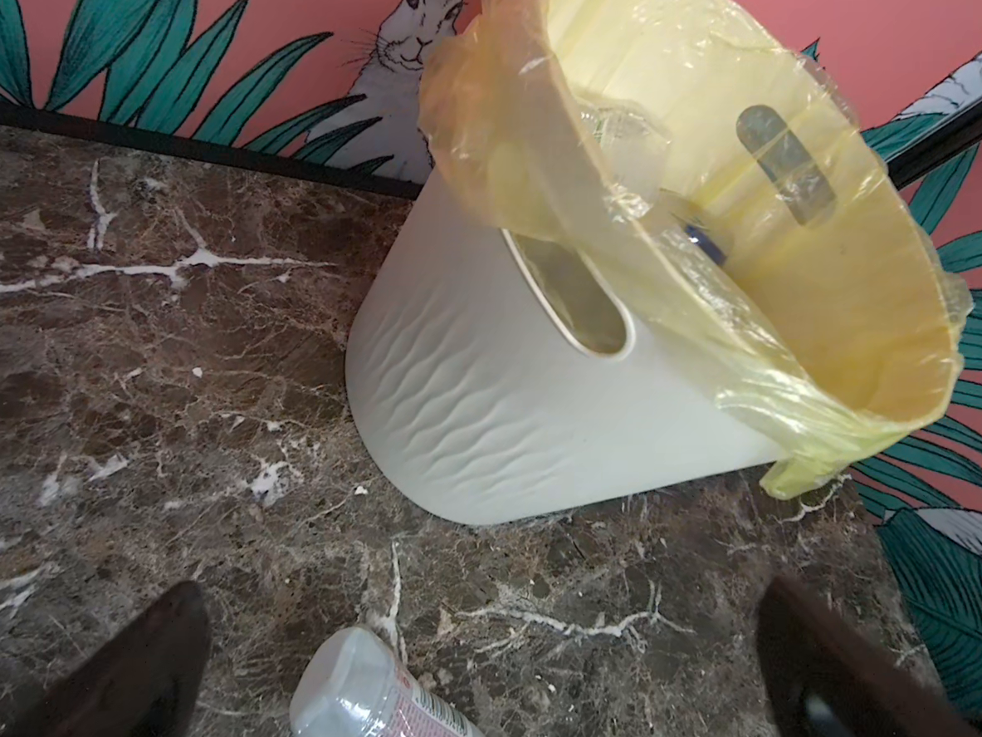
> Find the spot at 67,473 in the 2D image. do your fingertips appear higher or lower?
lower
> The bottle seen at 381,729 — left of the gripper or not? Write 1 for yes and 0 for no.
1
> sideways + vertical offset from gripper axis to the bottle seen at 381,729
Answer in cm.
5.1 cm to the left / 23.1 cm down
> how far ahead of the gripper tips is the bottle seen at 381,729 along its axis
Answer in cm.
about 10.0 cm
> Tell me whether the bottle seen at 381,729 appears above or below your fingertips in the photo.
below
